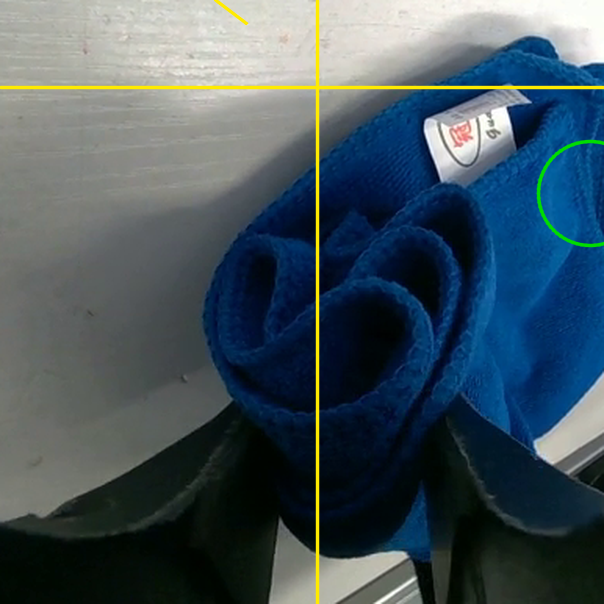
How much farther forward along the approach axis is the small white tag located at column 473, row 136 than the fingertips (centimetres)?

4.2

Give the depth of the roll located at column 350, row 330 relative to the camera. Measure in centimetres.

11.1

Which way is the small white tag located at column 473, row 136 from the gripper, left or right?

right

